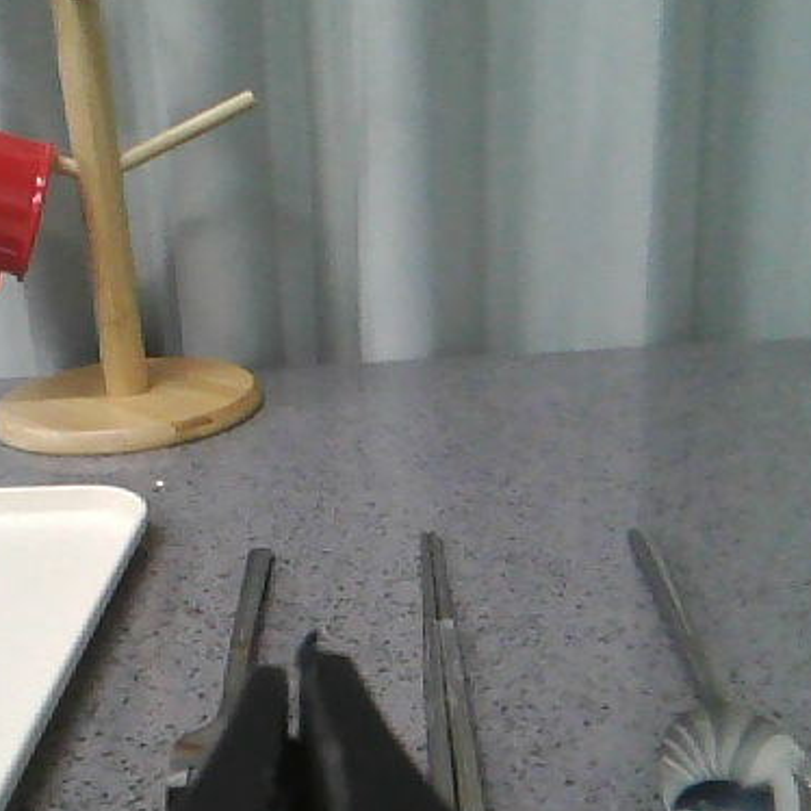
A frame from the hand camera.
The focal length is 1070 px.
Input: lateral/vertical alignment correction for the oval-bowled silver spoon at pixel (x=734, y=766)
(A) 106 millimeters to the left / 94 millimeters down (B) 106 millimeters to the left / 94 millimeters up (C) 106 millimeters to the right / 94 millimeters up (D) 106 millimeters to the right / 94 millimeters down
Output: (D)
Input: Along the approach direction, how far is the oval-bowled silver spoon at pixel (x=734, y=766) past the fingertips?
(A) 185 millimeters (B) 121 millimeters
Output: (B)
